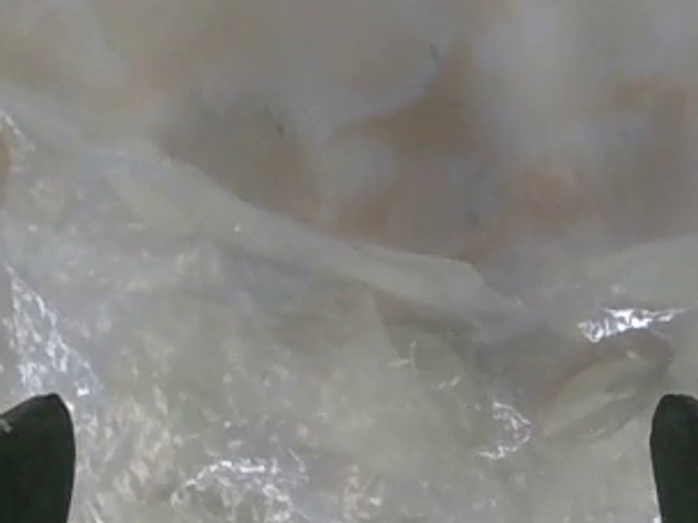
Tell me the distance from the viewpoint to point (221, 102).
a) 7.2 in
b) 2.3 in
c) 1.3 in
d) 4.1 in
a
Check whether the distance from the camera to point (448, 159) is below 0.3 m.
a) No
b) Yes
b
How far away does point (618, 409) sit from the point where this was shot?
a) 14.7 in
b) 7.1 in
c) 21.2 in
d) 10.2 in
b
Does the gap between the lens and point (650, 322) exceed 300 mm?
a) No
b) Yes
a
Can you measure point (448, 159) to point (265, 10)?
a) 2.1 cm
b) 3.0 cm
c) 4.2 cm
c
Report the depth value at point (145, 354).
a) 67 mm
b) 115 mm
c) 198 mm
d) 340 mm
c
